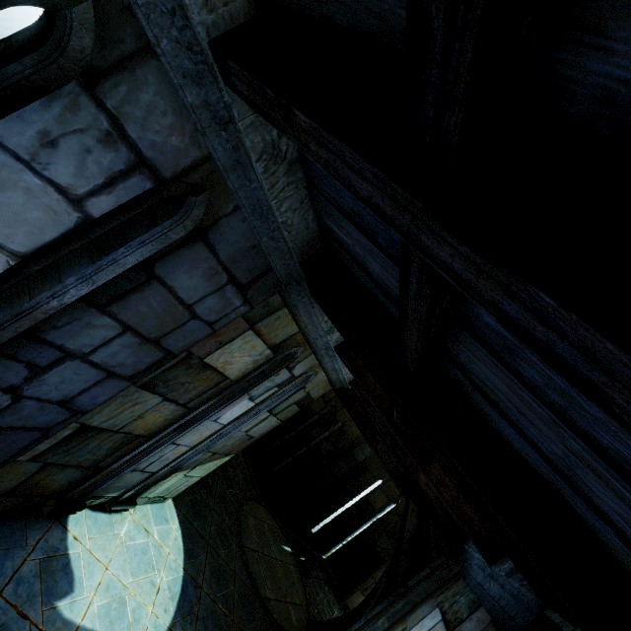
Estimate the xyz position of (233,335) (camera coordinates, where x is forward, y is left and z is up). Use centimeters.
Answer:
(345, 90, -22)

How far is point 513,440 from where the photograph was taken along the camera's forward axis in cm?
175

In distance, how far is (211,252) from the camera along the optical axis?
2521mm

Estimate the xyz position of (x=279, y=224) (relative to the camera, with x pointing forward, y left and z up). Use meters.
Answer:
(2.48, 0.28, 0.72)

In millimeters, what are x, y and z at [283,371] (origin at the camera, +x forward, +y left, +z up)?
(4656, 473, -822)

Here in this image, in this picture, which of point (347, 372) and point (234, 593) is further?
point (234, 593)

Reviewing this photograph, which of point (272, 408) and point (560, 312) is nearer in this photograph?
point (560, 312)

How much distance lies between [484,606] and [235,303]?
144 inches

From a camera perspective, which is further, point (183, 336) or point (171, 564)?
point (171, 564)

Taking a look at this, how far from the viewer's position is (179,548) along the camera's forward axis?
5586mm

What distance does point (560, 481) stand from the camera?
1542 millimetres

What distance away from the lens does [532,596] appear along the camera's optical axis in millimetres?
2148

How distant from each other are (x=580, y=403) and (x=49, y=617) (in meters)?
5.15

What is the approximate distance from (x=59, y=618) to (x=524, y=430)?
4.94m

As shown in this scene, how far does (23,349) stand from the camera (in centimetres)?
226

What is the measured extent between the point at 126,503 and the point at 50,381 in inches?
132

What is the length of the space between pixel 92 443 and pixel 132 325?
185 cm

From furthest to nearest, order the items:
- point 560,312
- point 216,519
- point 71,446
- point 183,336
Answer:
point 216,519, point 71,446, point 183,336, point 560,312

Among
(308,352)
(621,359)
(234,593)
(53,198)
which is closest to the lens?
(621,359)

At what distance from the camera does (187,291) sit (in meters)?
2.65

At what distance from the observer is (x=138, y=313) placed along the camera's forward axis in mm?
2547

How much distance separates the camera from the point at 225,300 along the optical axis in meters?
2.96

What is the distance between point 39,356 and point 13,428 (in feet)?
2.98
